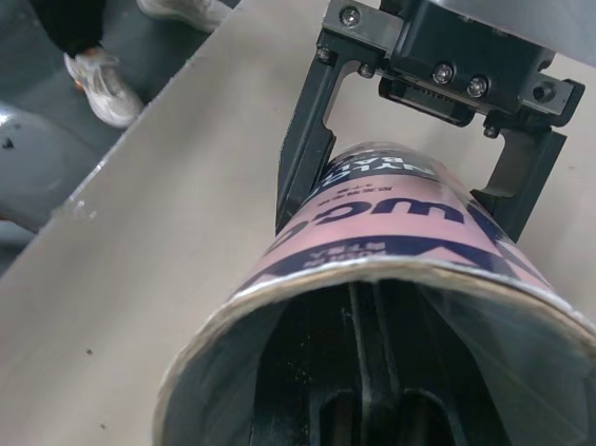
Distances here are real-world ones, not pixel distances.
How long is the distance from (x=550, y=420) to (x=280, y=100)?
0.656 ft

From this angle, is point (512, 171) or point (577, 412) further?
point (512, 171)

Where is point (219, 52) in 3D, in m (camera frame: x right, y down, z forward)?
(-0.045, -0.099, 0.241)

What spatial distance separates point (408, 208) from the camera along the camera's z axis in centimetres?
6.3

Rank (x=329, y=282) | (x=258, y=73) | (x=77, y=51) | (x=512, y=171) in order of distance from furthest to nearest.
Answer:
1. (x=77, y=51)
2. (x=258, y=73)
3. (x=512, y=171)
4. (x=329, y=282)

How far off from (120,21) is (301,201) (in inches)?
47.90

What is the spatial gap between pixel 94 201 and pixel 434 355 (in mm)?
182

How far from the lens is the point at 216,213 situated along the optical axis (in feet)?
0.660

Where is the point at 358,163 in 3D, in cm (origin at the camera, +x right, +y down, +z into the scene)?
(1.6, -1.6, 10.8)

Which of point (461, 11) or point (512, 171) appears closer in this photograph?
point (461, 11)

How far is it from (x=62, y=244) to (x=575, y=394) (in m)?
0.196

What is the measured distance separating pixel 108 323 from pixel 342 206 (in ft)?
0.480

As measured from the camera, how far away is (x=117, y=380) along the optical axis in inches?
6.59

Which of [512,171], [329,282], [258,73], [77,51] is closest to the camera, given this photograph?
[329,282]

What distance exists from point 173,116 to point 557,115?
177 millimetres

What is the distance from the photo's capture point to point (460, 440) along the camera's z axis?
5.2cm

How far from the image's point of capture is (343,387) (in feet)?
0.185

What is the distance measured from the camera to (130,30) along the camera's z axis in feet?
3.654

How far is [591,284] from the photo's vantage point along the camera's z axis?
8.29 inches

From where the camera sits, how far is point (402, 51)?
10.5 centimetres

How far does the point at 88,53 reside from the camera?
98.5 cm

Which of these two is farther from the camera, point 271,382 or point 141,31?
point 141,31

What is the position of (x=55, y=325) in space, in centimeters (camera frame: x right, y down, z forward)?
(-10.1, 4.3, 17.4)
